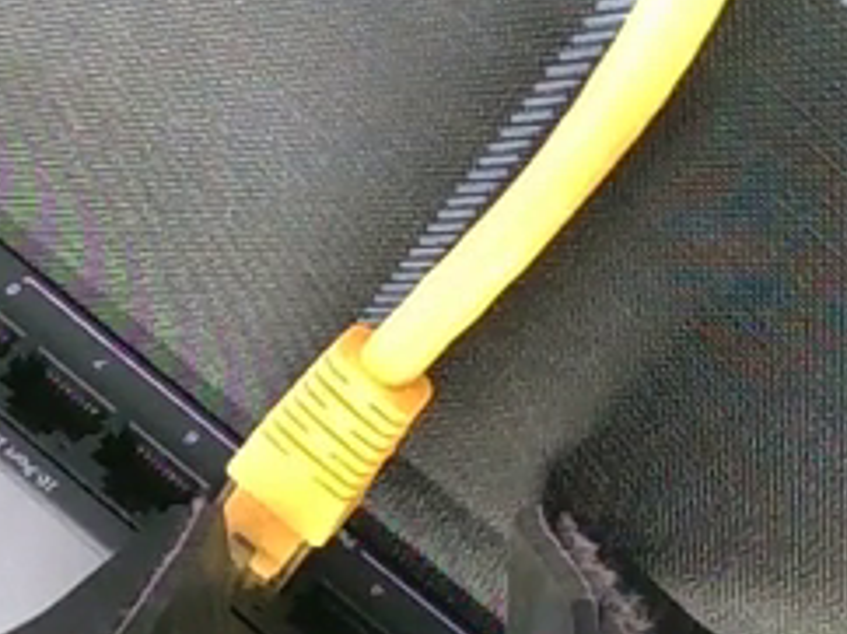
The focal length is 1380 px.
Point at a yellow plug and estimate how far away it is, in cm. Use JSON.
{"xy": [327, 439], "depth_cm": 14.2}
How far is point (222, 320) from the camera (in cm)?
16.0
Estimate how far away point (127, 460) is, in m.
0.160
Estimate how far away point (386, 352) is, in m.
0.136
